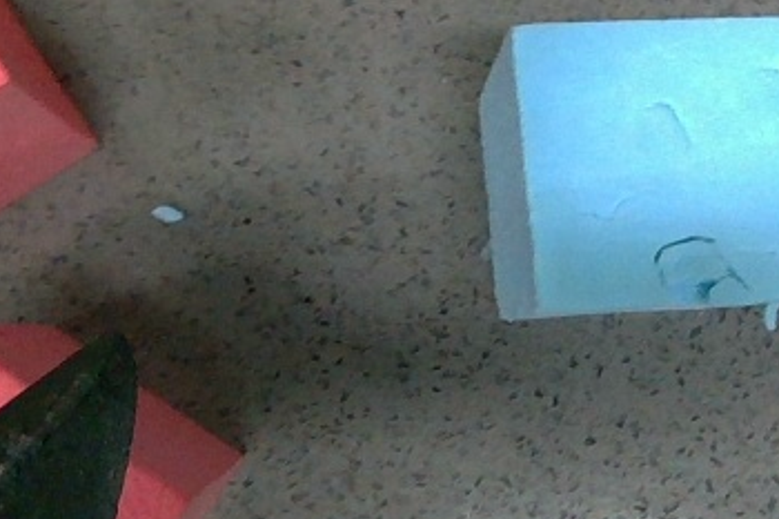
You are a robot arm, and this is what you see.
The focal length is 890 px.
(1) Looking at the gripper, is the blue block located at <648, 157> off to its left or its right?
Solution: Right
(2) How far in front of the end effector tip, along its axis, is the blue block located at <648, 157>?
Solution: 79 mm
